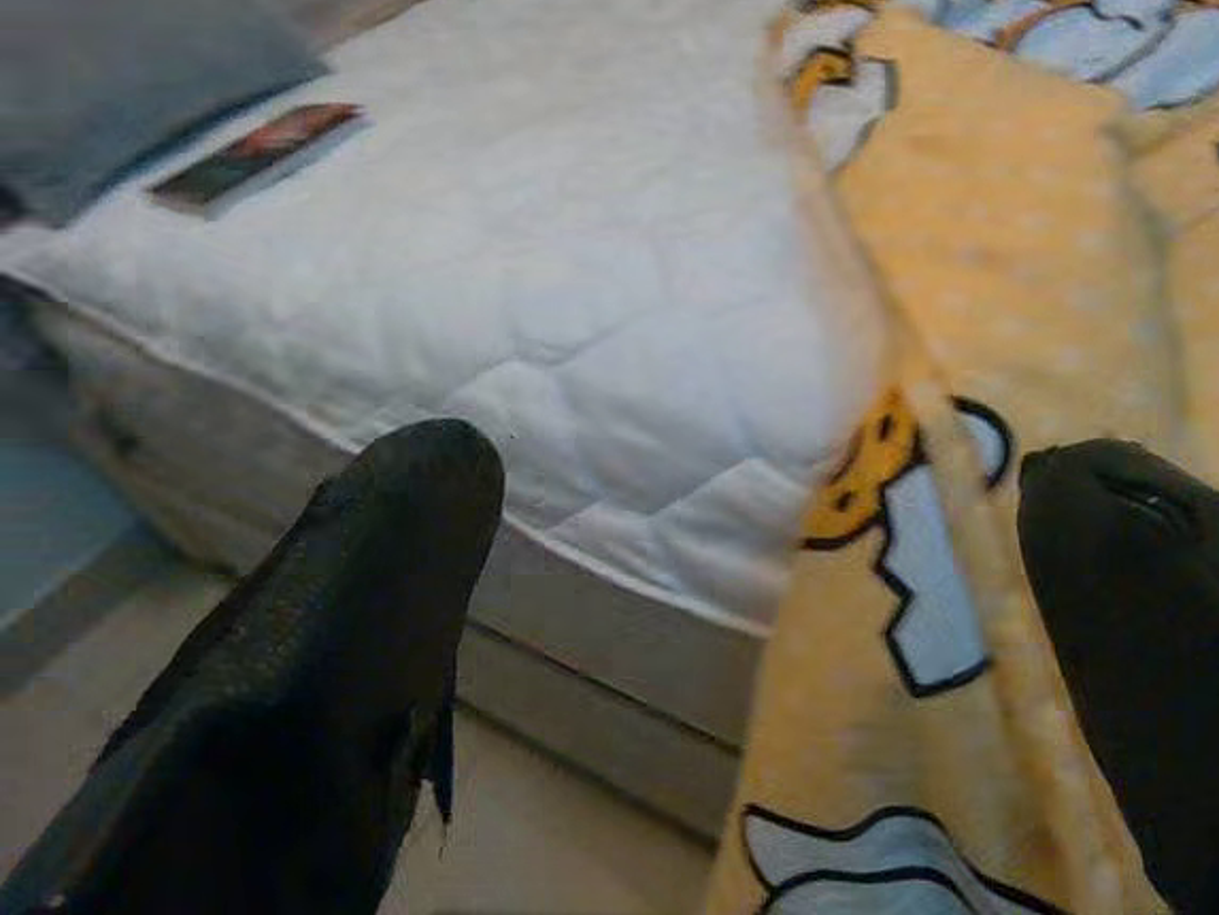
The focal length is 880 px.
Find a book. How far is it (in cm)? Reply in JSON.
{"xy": [281, 147], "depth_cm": 89.6}
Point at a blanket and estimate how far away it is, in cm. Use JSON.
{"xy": [1071, 115], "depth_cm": 40.4}
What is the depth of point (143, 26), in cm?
97.4
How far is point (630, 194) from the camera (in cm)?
64.4
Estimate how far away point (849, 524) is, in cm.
36.7
